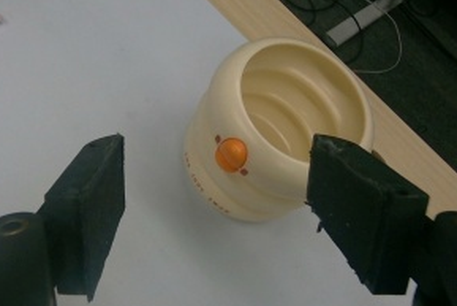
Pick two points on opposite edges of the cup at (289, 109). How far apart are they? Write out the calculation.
True size ≈ 12.8 cm
Edges: (196, 187), (344, 65)
Apparent size = sqrt((344 - 196)^2 + (187 - 65)^2) = 192 px
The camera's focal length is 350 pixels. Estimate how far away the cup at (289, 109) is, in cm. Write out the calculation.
Distance from the camera = focal length * true size / apparent size = 350 * 12.8 / 192 = 23.3 cm
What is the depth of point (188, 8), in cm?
33.8
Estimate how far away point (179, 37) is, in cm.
32.0
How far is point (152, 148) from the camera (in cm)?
26.8
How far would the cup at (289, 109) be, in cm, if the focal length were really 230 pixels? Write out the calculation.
Distance from the camera = focal length * true size / apparent size = 230 * 12.8 / 192 = 15.3 cm
